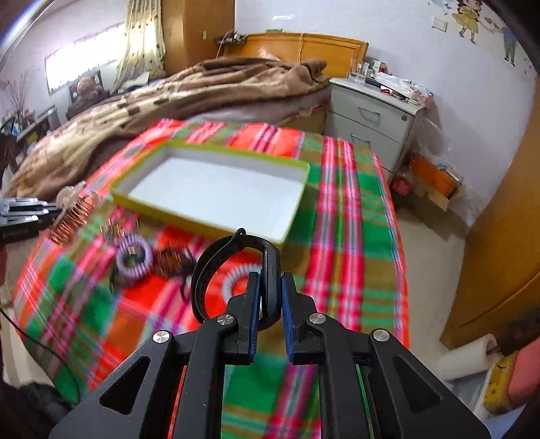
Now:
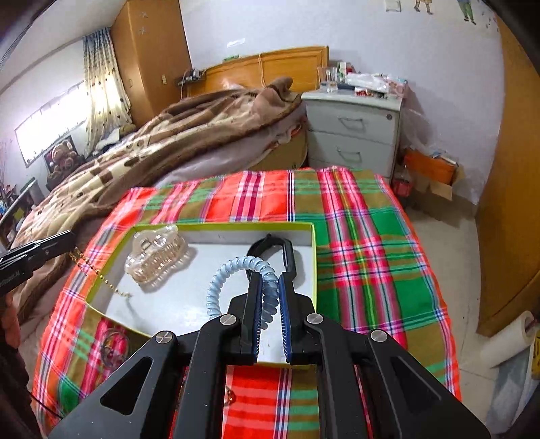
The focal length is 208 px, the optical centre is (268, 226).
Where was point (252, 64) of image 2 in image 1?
[293, 41]
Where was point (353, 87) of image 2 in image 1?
[379, 84]
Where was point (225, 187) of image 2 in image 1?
[246, 131]
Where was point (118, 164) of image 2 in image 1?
[147, 101]
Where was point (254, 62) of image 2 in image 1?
[295, 39]
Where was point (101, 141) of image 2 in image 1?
[129, 81]
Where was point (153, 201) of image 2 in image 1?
[181, 131]
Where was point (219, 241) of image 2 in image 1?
[234, 164]
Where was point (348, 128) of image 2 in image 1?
[365, 118]
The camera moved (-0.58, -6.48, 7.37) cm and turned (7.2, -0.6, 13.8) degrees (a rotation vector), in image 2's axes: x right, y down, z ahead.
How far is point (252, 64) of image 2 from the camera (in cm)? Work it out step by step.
Match in image 1: (293, 41)
Lens distortion: too large to triangulate
Estimated depth: about 111.6 cm
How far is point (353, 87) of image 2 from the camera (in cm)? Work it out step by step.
Match in image 1: (379, 84)
Lens distortion: too large to triangulate
Estimated depth: about 72.8 cm
